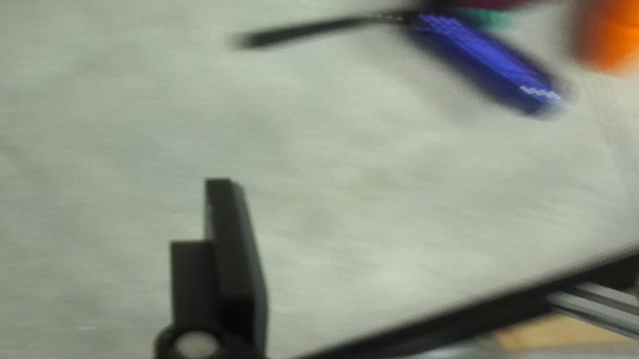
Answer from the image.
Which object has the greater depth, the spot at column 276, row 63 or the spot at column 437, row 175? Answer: The spot at column 437, row 175.
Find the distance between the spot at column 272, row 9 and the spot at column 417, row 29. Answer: 71 mm
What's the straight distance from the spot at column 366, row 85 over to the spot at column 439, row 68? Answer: That's roughly 38 mm.
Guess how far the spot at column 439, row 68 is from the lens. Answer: 405 mm from the camera.
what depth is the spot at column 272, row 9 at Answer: That's 374 mm.
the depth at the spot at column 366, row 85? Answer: Depth: 408 mm.
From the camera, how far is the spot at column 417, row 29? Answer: The depth is 368 mm.
